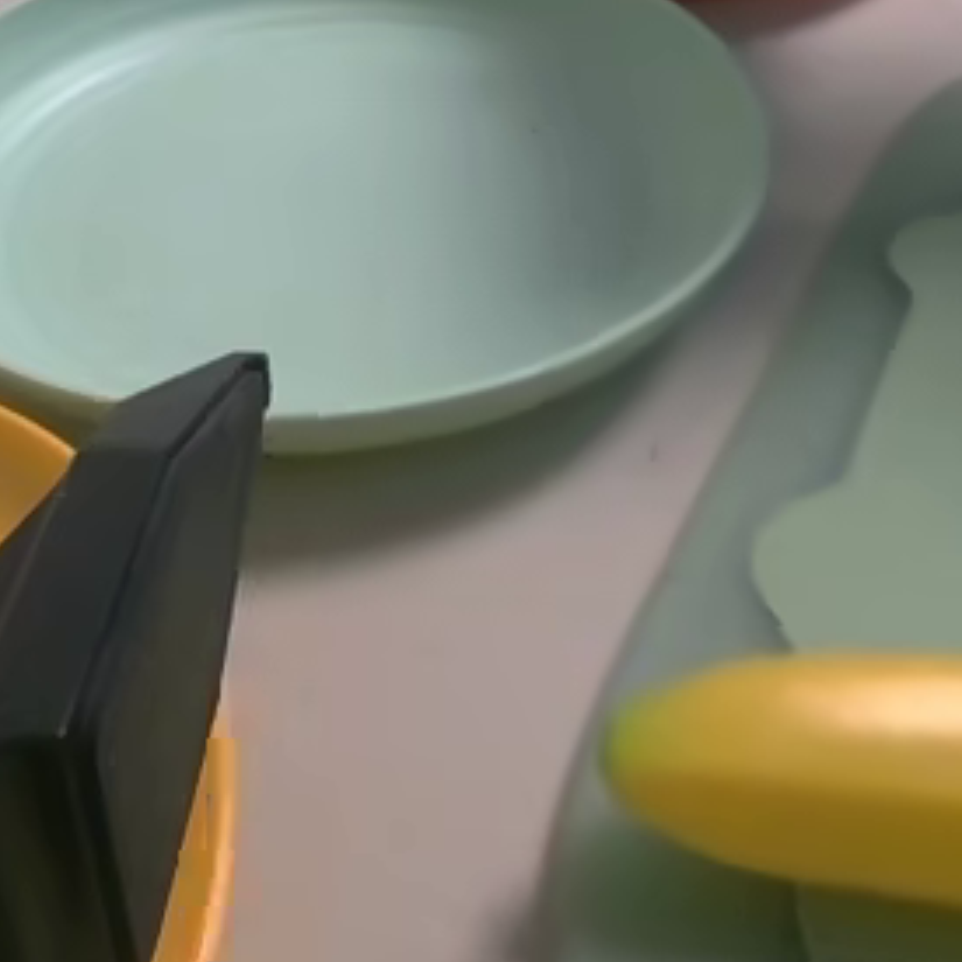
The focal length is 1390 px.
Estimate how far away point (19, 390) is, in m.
0.265
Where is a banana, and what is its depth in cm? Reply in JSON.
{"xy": [935, 781], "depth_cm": 18.9}
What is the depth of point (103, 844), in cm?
8.3
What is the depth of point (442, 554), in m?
0.261
